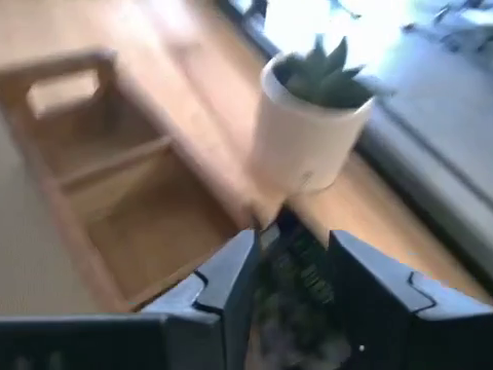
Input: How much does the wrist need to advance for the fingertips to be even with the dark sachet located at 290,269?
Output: 72 mm
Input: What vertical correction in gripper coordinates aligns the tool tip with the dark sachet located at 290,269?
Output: 60 mm down
